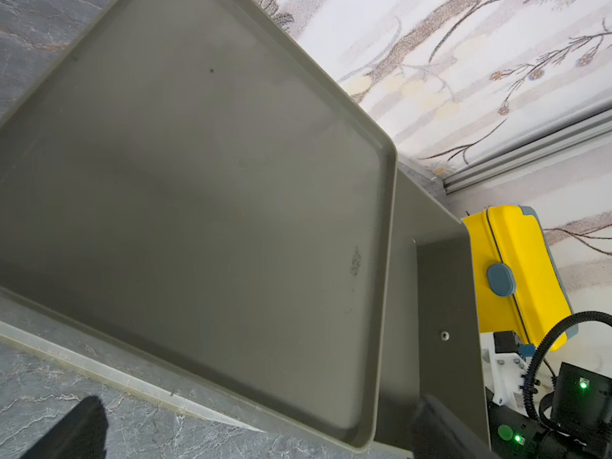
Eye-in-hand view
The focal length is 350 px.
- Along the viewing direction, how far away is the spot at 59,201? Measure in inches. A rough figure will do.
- It's about 4 in away.
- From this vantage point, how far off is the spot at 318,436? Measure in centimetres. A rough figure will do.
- Depth: 16 cm.
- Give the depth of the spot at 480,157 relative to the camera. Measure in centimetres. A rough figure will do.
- 86 cm.
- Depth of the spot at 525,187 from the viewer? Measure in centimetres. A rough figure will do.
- 81 cm.
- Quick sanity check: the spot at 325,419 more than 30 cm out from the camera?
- no
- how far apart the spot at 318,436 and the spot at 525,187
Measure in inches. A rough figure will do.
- roughly 32 in
